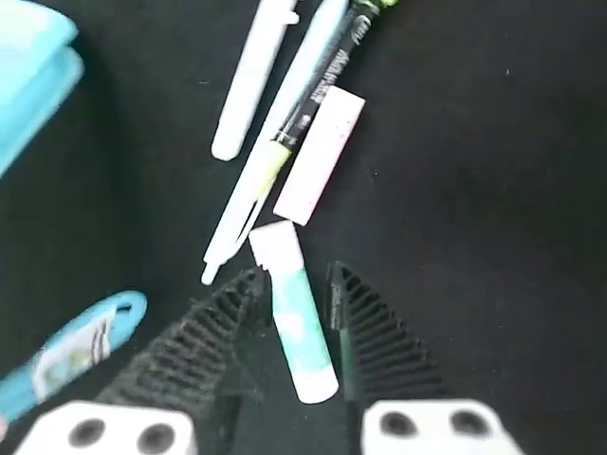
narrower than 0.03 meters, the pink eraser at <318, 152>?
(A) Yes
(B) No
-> (A)
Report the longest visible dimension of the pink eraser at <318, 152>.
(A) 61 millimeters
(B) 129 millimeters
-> (A)
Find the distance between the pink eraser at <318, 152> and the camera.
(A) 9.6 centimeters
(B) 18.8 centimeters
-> (B)
